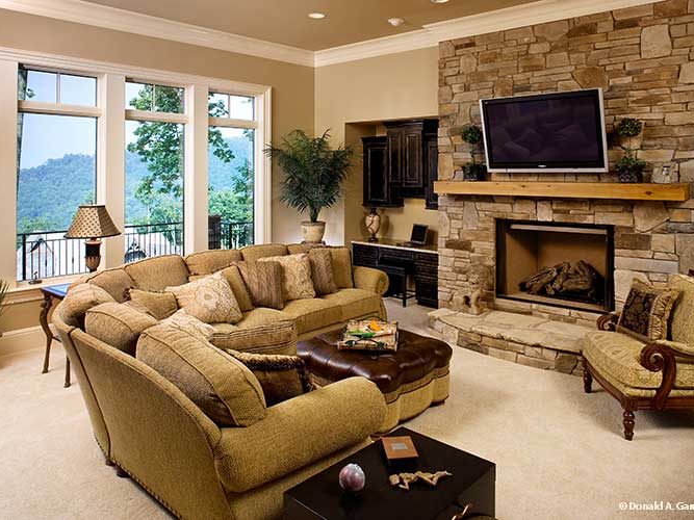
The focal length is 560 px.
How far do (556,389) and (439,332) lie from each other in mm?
1595

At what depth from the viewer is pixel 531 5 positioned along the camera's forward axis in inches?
210

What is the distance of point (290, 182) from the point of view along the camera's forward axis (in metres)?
7.34

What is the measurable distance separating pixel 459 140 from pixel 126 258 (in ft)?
12.6

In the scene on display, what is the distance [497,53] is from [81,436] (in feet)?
16.6

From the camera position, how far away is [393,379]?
3.40 m

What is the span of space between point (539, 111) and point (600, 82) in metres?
0.57

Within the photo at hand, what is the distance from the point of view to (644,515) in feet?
8.61

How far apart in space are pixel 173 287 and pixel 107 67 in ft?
8.97

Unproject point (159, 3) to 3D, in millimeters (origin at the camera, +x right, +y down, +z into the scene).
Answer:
(-1813, -2484, 5429)

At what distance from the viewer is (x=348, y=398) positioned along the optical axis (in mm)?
2488

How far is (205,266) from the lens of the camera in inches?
193

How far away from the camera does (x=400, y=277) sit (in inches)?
286

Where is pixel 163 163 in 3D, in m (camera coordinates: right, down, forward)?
(-2.09, -1.10, 6.39)

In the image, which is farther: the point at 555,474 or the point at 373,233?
the point at 373,233

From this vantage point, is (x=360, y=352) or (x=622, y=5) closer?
(x=360, y=352)

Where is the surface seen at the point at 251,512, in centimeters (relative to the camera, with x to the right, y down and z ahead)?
(-37, 97, 216)

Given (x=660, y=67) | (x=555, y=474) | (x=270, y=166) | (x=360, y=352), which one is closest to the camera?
(x=555, y=474)

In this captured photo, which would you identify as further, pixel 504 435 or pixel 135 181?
pixel 135 181

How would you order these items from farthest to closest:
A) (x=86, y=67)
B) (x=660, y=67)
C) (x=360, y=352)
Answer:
1. (x=86, y=67)
2. (x=660, y=67)
3. (x=360, y=352)

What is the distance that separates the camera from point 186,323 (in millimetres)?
3040

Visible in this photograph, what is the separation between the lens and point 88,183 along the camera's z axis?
5799 mm

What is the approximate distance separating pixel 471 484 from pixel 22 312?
477 centimetres
